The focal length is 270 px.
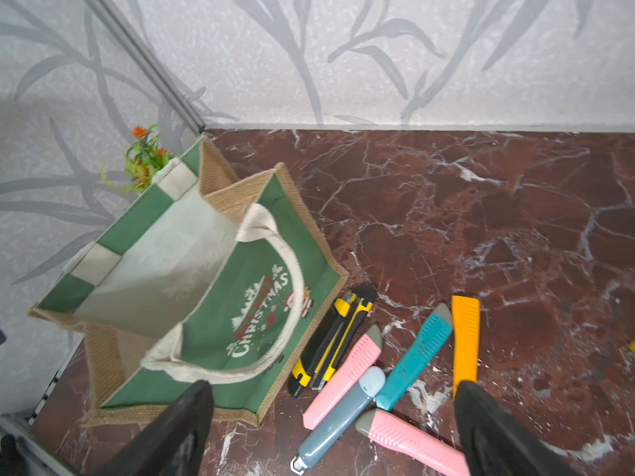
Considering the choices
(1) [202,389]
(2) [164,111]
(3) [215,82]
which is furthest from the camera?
(2) [164,111]

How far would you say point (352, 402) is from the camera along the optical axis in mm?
357

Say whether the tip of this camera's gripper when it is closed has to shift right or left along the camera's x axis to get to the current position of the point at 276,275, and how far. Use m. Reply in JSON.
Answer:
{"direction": "left", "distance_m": 0.058}

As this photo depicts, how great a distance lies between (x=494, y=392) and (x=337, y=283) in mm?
250

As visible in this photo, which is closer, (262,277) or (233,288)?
(233,288)

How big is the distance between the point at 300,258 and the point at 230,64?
49.0cm

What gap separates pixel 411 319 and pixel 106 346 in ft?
1.180

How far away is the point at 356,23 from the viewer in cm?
45.9

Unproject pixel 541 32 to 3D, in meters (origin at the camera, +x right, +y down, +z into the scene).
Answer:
(0.335, -0.285, 0.382)

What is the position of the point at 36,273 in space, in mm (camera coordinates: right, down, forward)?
(-551, 65, 556)

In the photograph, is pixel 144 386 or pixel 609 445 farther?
pixel 609 445

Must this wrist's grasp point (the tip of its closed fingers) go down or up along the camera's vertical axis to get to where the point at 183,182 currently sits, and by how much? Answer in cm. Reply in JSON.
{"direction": "up", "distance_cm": 11.5}

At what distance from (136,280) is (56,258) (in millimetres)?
390

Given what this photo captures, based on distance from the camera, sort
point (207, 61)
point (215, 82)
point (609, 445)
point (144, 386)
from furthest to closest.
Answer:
1. point (215, 82)
2. point (207, 61)
3. point (609, 445)
4. point (144, 386)

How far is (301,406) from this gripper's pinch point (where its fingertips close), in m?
0.343

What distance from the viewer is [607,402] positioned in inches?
11.36

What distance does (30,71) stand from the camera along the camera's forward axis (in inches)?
20.10

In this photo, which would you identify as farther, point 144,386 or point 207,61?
point 207,61

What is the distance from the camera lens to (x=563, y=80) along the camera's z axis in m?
0.421

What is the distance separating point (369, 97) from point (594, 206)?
0.426 metres

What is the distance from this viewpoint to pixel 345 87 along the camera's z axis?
0.564 metres

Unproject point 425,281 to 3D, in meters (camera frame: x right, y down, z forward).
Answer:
(0.169, 0.063, 0.410)

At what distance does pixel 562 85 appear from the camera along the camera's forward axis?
0.425 meters

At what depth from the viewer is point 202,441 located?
0.295 feet

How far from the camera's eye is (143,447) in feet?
0.221

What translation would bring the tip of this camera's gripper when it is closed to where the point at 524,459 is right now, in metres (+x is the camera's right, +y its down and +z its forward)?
(0.043, -0.003, -0.035)

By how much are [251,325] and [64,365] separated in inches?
21.37
